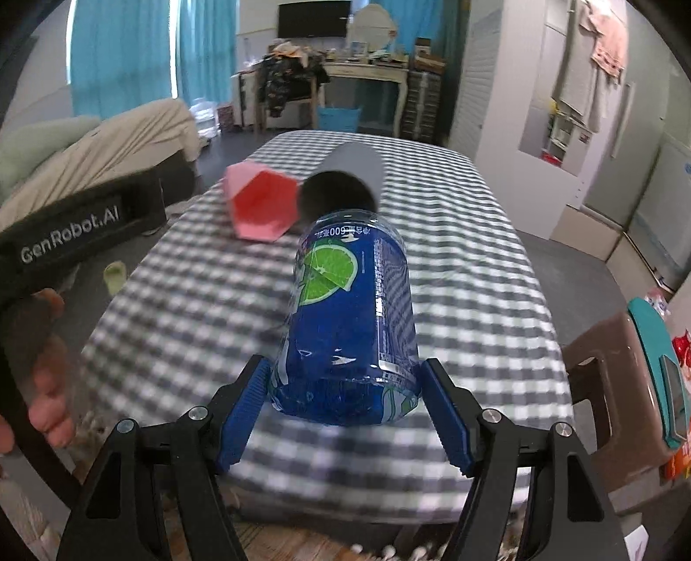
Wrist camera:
farther item, pixel (242, 202) vs pixel (414, 71): pixel (414, 71)
pixel (301, 334) depth estimate: 99 millimetres
measured distance pixel (444, 86) to pixel (414, 71): 288 millimetres
nearer of pixel (444, 86) and pixel (523, 330): pixel (523, 330)
range to pixel (438, 350): 168 millimetres
